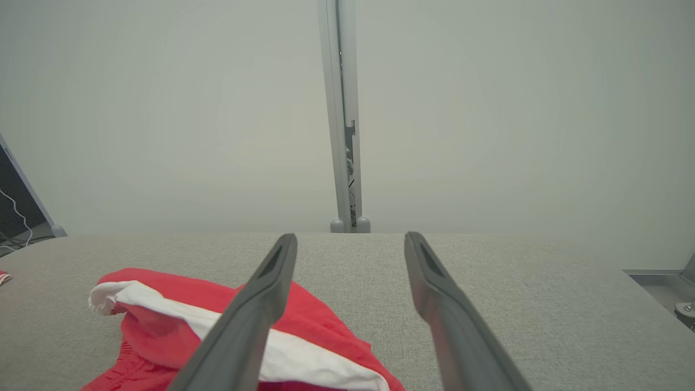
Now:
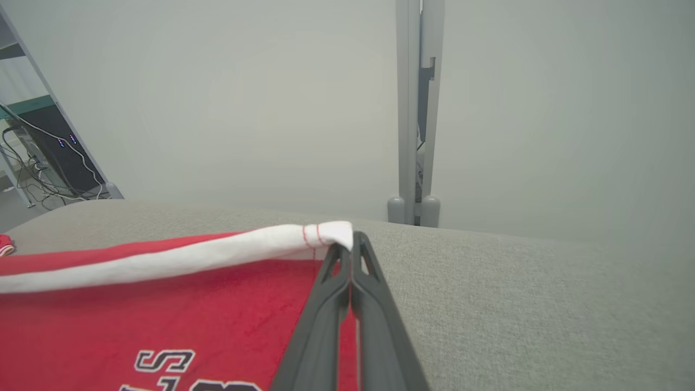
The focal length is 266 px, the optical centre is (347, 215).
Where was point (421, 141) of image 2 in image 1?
[352, 179]
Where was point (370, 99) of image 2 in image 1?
[311, 148]
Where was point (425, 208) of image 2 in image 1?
[359, 227]
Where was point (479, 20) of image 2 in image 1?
[380, 98]
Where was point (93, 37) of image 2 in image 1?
[60, 92]
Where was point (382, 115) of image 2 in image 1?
[321, 159]
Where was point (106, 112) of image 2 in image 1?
[63, 157]
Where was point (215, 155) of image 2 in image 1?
[177, 193]
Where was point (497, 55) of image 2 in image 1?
[394, 120]
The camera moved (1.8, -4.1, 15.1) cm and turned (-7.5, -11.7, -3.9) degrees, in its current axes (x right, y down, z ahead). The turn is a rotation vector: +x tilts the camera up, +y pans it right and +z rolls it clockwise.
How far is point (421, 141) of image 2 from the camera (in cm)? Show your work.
In image 1: (352, 179)
Lens distortion: small
Corrected for the turn = (352, 179) rotated by (7.5, 11.7, 3.9) degrees = (412, 144)
Parallax in x = 412 − 421 = -9 px, too small to triangulate
Depth by eye ≈ 51.9 cm
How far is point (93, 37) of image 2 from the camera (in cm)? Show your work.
In image 1: (60, 92)
Lens distortion: too large to triangulate
Depth by eye ≈ 58.9 cm
